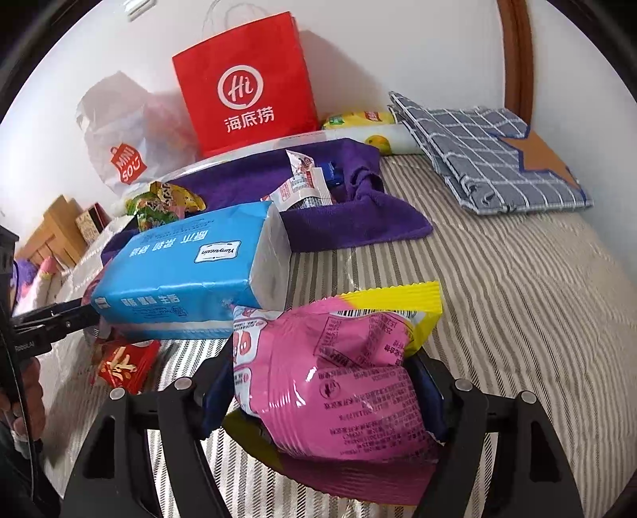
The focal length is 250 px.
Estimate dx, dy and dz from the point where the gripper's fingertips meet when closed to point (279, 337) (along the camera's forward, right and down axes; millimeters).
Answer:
(-50, -16, -14)

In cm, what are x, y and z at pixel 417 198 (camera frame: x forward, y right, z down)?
(24.9, 10.3, -8.1)

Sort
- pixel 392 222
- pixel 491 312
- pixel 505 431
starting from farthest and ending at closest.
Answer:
pixel 392 222 → pixel 491 312 → pixel 505 431

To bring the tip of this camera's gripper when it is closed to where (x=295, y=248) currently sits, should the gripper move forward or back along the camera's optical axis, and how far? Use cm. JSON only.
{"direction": "forward", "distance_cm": 7.6}

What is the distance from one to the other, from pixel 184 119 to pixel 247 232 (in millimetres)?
478

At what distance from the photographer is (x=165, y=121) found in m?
0.35

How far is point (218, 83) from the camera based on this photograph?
0.30 metres

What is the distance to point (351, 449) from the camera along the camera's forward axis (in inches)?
2.31

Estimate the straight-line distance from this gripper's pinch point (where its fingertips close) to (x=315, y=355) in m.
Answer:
0.06

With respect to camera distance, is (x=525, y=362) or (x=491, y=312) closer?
(x=525, y=362)

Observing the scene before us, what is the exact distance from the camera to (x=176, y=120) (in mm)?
377

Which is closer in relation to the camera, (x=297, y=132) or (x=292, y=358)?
(x=292, y=358)

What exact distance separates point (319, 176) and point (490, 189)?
0.575 feet

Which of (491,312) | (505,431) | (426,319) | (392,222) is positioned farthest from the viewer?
(392,222)

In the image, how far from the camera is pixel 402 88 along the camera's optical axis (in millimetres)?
387

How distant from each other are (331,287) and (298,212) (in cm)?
6.3

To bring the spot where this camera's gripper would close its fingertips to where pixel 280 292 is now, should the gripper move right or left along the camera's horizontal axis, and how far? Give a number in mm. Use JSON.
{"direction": "left", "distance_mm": 29}

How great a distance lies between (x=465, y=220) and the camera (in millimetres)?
209

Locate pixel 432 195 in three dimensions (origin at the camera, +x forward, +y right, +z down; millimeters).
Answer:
(251, 124, -87)

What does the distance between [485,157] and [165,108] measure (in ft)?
1.92

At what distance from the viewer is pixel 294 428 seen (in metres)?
0.06

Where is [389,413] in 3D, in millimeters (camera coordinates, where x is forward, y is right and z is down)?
(64, 20, 43)

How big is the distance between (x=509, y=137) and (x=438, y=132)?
0.18 metres

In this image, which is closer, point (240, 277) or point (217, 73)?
point (240, 277)

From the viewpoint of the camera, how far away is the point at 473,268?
166 mm

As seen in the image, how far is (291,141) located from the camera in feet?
1.11

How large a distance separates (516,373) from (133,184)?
64.5 centimetres
